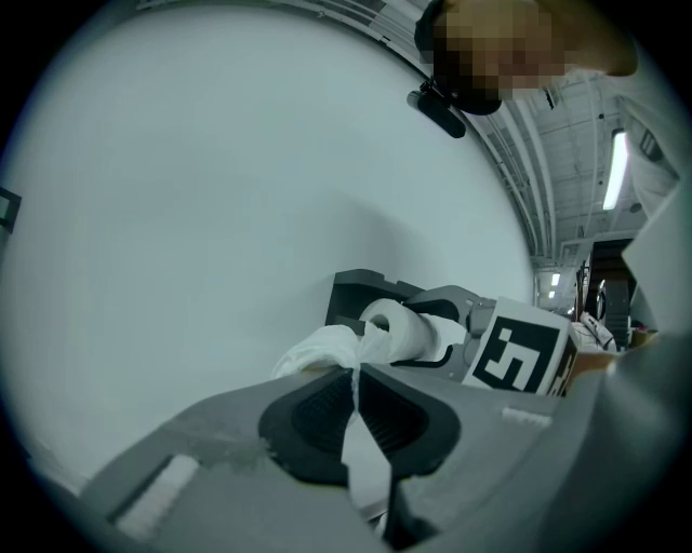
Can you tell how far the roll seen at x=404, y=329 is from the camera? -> 18 centimetres
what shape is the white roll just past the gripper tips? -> It's a cylinder with a hollow center.
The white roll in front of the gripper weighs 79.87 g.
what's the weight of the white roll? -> The white roll weighs 79.87 g.
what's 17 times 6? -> 17 times 6 is 102.
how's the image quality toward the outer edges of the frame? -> Fisheye distorted, with dark vignetted corners.
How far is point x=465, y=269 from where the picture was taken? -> 53 centimetres
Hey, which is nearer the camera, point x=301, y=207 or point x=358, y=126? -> point x=301, y=207
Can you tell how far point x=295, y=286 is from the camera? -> 26 centimetres
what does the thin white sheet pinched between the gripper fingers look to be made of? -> It looks like thin paper or tissue.
